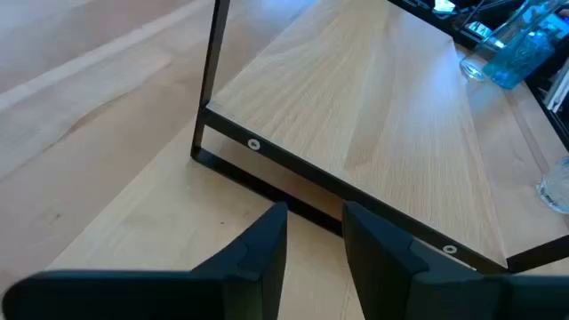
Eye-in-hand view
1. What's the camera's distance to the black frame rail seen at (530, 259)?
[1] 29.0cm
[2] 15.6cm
[2]
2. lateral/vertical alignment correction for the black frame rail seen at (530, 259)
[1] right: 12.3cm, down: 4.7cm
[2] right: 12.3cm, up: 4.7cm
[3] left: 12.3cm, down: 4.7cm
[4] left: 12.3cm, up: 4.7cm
[1]
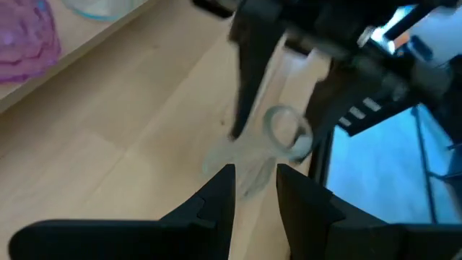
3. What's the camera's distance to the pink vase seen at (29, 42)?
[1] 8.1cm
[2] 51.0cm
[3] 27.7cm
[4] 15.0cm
[4]
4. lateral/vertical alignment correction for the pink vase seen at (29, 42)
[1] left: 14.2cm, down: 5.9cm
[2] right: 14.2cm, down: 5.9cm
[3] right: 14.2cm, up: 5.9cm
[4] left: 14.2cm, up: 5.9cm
[4]
